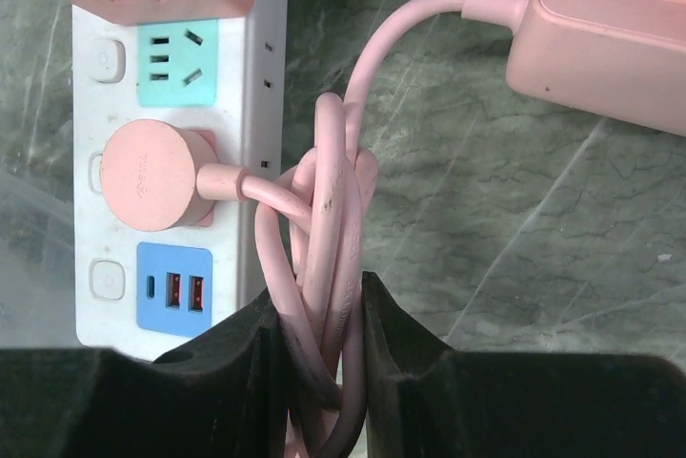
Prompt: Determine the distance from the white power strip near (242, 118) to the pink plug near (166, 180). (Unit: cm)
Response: 3.2

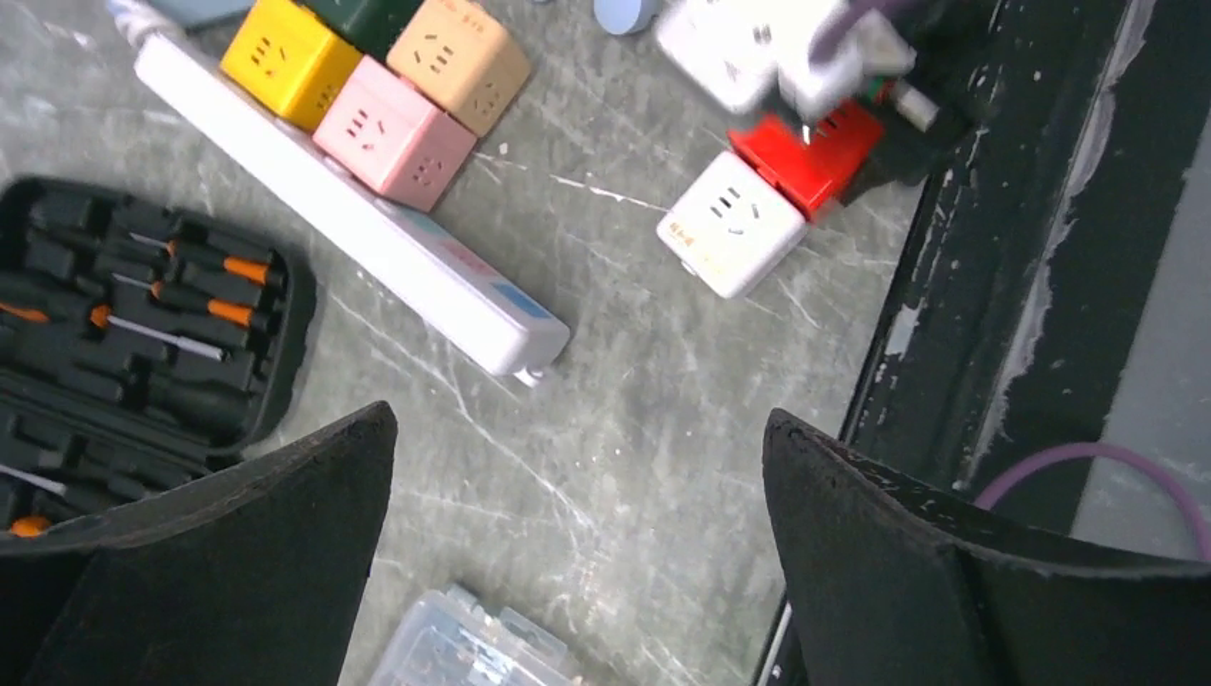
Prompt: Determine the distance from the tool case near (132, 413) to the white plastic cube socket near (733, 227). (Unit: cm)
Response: 40.5

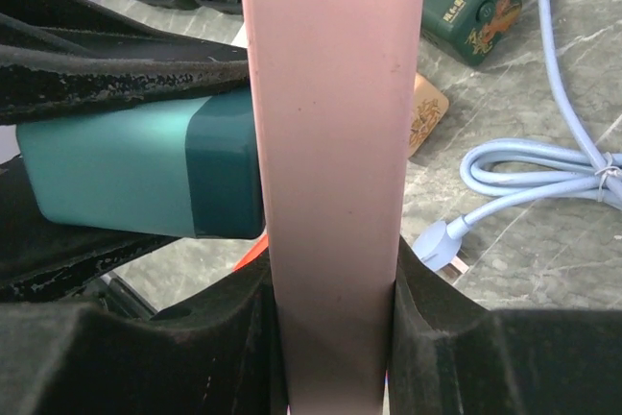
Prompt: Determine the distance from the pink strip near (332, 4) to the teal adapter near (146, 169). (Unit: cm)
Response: 4.6

